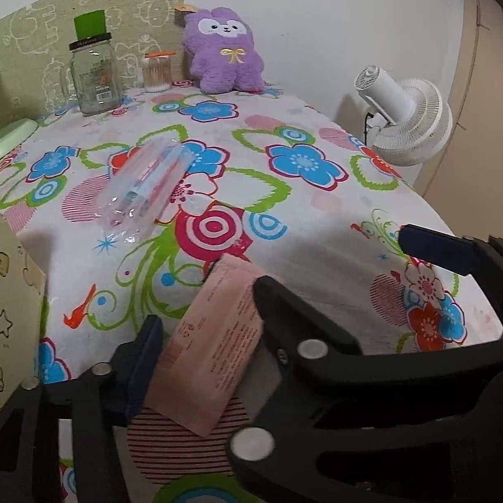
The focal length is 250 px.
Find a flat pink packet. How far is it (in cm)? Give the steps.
Position in the image: (216, 338)
Endpoints: (177, 324), (249, 362)
Span in the image = √((249 - 177)² + (362 - 324)²) = 81 px
True span ≈ 3.9 cm
Distance from the camera = focal length · true span / span in the image = 250 · 3.9 / 81 = 12.0 cm
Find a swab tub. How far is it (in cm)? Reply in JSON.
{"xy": [156, 71], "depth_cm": 36.4}
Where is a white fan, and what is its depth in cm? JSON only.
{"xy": [406, 120], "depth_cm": 43.2}
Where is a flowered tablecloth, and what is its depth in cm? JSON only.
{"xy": [294, 231], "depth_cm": 16.7}
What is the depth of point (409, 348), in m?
0.11
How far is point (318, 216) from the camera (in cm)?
17.7
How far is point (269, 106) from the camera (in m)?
0.33
